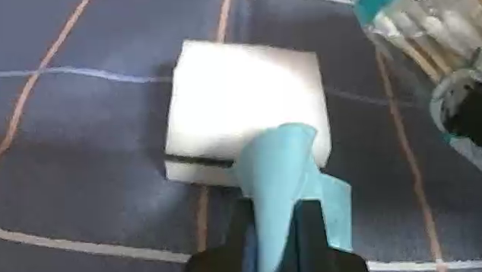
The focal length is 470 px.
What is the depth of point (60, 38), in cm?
23.4
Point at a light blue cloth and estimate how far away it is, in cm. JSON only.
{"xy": [275, 169], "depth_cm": 11.4}
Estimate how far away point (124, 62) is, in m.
0.224
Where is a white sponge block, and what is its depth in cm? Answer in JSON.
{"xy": [229, 90], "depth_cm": 16.9}
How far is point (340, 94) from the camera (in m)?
0.226
